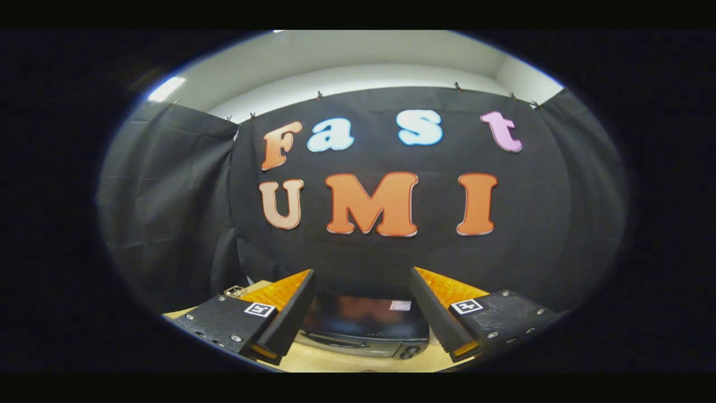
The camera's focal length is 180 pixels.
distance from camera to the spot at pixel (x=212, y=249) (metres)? approximately 0.838m
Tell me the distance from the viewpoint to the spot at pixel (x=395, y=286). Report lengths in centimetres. approximately 73.2cm
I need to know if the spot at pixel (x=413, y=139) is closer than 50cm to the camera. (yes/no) no
